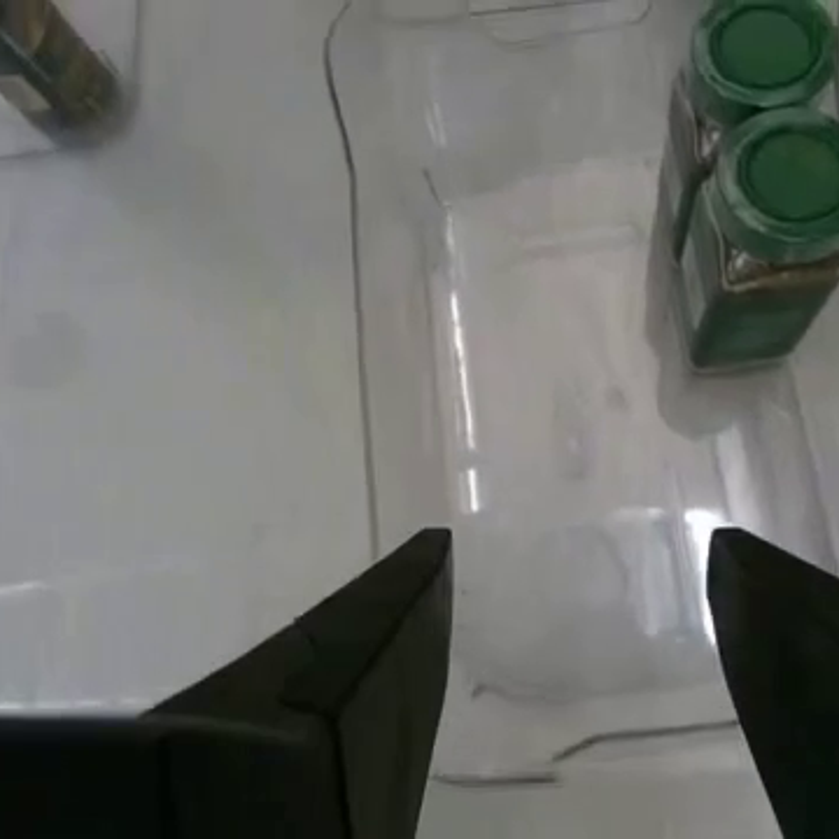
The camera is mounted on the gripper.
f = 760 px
Distance of the lid at <765, 50> from the gripper fingertips? I need it in centimeters. Reply in plain English. -> The lid at <765, 50> is located 19.1 cm from the end effector's fingertips.
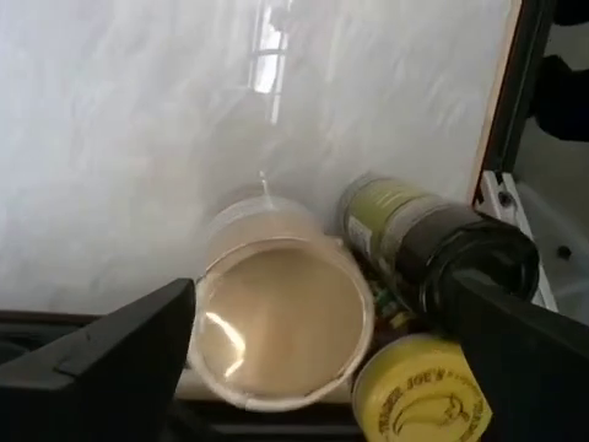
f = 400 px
Distance of the yellow lid at <420, 403> from the gripper fingertips? I need it in centimeters. Reply in plain English. -> The yellow lid at <420, 403> is located 6.4 cm from the end effector's fingertips.
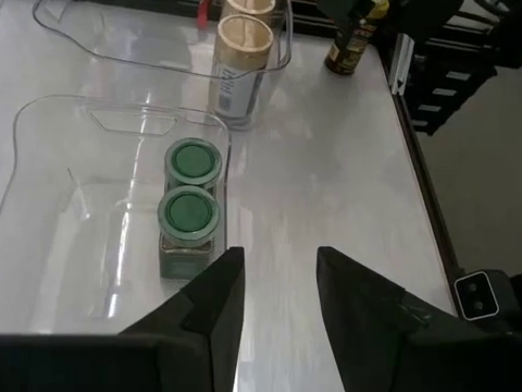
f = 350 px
Distance of the tan-lidded jar at <245, 34> from the gripper fingertips? I need it in centimeters. Reply in plain English. -> The tan-lidded jar at <245, 34> is located 31.5 cm from the end effector's fingertips.
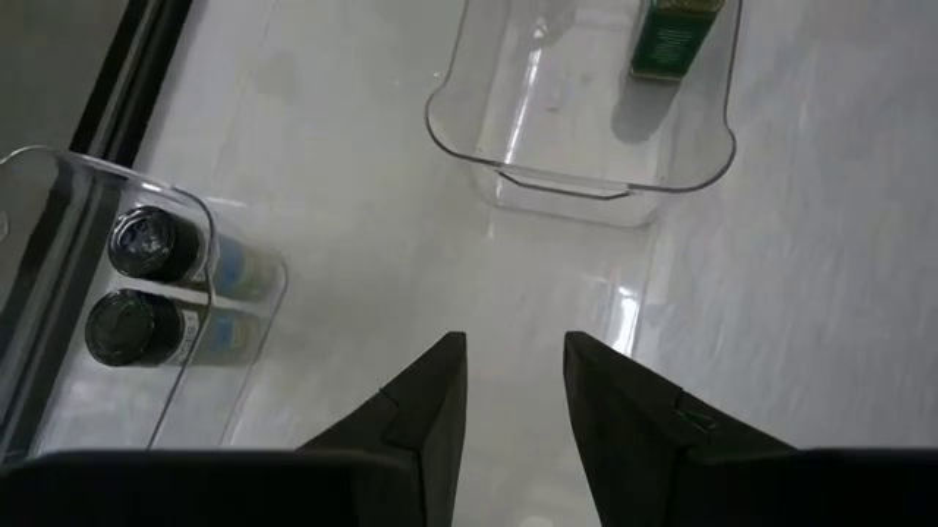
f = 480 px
Distance of the black-lidded jar at <141, 327> from the gripper fingertips? I need it in centimeters. Reply in plain English. -> The black-lidded jar at <141, 327> is located 25.1 cm from the end effector's fingertips.
